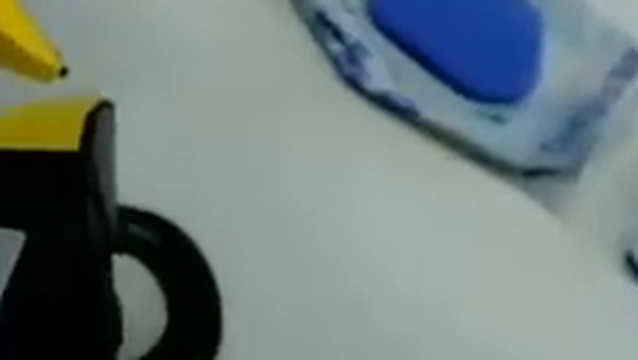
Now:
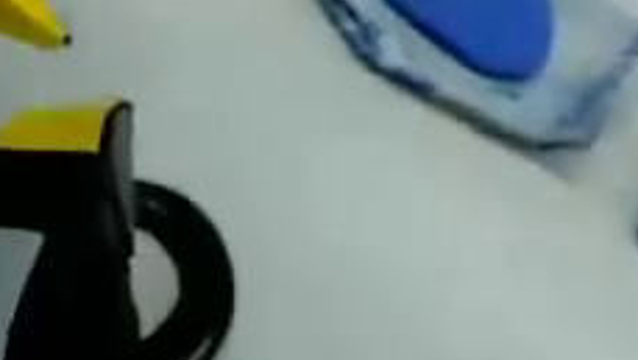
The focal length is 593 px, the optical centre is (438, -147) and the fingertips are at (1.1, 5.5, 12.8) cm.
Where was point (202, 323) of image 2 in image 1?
[190, 353]
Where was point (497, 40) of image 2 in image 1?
[484, 61]
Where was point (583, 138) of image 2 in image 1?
[569, 164]
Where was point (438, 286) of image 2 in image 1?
[423, 314]
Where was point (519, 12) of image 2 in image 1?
[508, 31]
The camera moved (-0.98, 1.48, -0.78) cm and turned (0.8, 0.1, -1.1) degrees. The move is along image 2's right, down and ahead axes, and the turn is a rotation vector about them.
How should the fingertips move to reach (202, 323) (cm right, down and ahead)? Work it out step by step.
Same point in image 1: (190, 353)
Lens distortion: too large to triangulate
Depth ≈ 16.3 cm
Right of the camera ≈ -9.2 cm
Down from the camera ≈ 18.4 cm
From the fingertips = (right, down, depth) - fingertips = (-9.2, 18.4, 16.3) - (1.1, 5.5, 12.8) = (-10.3, 12.9, 3.5) cm
Between the fingers? no
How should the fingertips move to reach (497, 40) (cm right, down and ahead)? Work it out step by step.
Same point in image 1: (484, 61)
Lens distortion: too large to triangulate
Depth ≈ 29.9 cm
Right of the camera ≈ 3.1 cm
Down from the camera ≈ 9.8 cm
From the fingertips = (right, down, depth) - fingertips = (3.1, 9.8, 29.9) - (1.1, 5.5, 12.8) = (2.0, 4.3, 17.1) cm
Between the fingers? no
